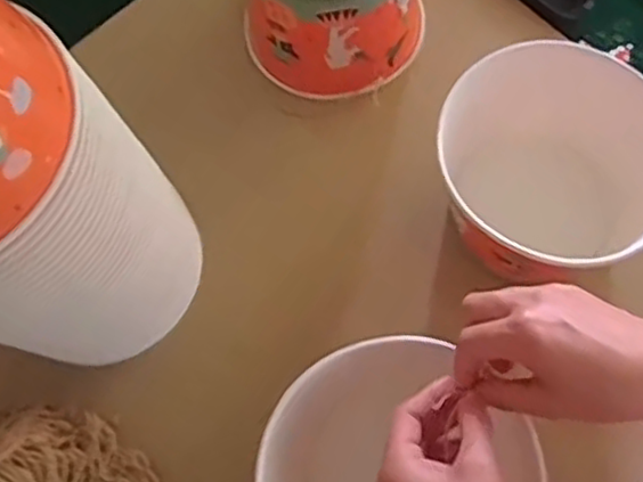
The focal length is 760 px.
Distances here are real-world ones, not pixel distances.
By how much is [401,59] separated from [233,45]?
15.2 centimetres

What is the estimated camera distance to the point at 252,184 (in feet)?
2.263

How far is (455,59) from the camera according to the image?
703 mm

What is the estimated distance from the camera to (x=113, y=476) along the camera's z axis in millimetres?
592

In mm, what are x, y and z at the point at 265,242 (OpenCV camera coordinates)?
(-49, -1, 689)

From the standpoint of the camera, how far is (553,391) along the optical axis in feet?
1.384

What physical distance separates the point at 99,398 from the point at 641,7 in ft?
1.918

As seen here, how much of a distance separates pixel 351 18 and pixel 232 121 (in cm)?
16.3

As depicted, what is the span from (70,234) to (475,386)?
249mm

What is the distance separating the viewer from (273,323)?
0.676 metres

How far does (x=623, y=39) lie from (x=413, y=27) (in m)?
0.204

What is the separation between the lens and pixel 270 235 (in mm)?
690

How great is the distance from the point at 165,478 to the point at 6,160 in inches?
13.33

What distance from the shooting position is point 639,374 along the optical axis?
39.7 centimetres

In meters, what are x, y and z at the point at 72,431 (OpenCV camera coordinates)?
(-0.181, 0.136, 0.589)

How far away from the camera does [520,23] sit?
684mm

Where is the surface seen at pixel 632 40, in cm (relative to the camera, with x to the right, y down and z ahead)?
(28.9, -18.6, 67.8)

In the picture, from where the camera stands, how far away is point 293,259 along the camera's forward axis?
2.263 feet
